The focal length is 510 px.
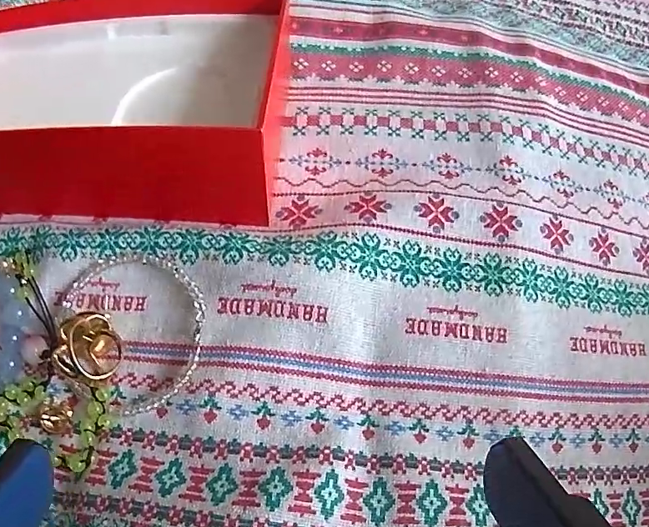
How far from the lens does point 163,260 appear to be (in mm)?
195

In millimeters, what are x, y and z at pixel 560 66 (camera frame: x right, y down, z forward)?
(142, -118, 268)

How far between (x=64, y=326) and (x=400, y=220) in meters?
0.141

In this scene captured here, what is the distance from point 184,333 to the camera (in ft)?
0.616

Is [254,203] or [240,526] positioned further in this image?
[254,203]

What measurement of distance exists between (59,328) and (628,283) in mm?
251

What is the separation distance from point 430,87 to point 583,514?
23.0 cm

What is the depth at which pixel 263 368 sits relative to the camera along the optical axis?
0.597ft

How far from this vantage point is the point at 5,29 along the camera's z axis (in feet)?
0.707

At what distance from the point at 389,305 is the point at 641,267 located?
0.132 meters

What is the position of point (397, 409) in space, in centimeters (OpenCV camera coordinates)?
(2.8, 5.3, 18.4)

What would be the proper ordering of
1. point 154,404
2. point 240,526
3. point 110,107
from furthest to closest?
point 110,107 → point 154,404 → point 240,526

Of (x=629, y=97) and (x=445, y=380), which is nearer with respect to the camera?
(x=445, y=380)

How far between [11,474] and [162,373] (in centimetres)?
10.3

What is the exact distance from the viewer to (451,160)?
0.766 feet

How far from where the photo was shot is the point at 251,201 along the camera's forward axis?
0.648 ft

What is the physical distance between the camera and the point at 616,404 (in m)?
0.183

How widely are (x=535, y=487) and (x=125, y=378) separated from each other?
15.0cm

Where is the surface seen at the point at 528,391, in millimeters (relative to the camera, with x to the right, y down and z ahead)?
(80, 48, 184)

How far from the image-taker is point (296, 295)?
191 millimetres

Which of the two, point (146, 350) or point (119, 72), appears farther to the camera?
point (119, 72)

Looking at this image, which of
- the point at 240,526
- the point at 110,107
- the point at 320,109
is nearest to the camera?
the point at 240,526

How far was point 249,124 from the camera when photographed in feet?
0.627
